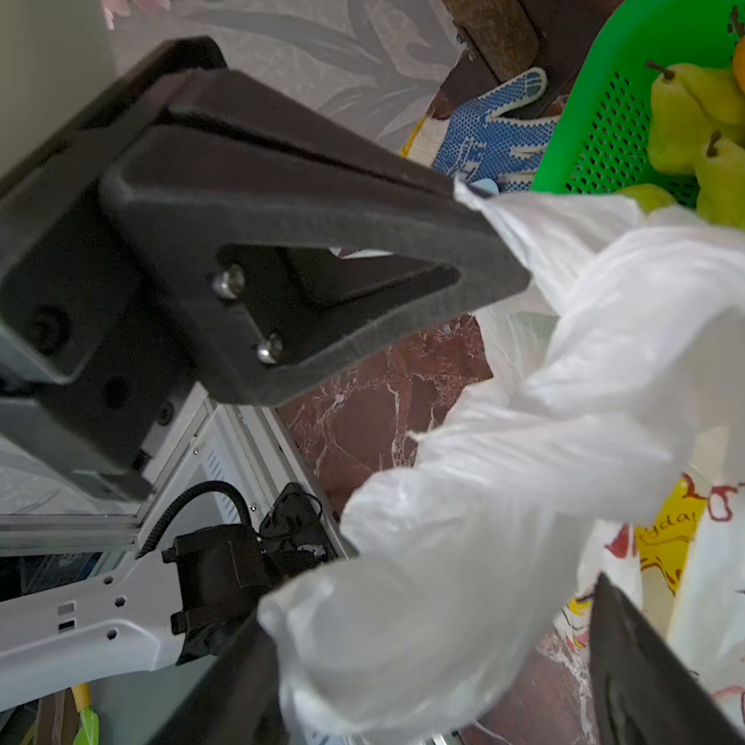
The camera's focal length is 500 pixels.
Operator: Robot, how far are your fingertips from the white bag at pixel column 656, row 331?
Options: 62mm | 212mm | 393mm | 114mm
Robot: 62mm
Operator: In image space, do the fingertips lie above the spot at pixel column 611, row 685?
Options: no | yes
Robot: yes
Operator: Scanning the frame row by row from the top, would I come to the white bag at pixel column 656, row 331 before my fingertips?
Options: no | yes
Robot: yes
